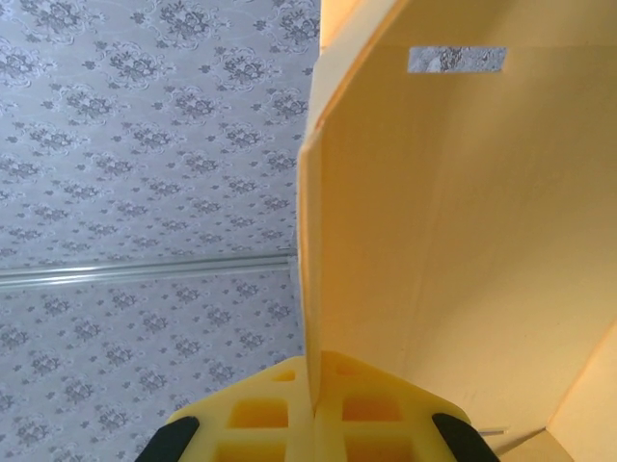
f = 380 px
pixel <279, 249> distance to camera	0.877 m
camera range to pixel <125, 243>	0.760 m
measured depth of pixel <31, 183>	0.575 m
